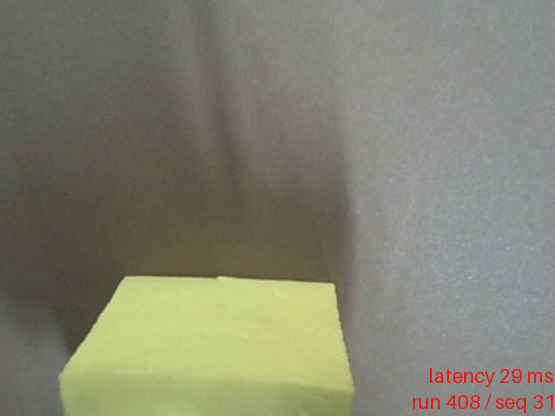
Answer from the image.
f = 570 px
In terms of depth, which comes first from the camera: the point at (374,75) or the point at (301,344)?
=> The closer one is the point at (301,344).
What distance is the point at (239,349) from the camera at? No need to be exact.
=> Approximately 0.13m.
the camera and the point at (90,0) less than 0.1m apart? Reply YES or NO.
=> NO
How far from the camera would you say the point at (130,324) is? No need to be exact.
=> It's 0.14m away.
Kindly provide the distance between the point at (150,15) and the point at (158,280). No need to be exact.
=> Close to 0.08m.
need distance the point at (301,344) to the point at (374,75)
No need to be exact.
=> Straight line: 0.07m.
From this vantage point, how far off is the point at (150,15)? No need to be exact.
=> Roughly 0.15m from the viewpoint.
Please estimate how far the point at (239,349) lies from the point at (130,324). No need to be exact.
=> They're about 0.03m apart.
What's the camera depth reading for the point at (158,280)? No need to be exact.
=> Approximately 0.17m.
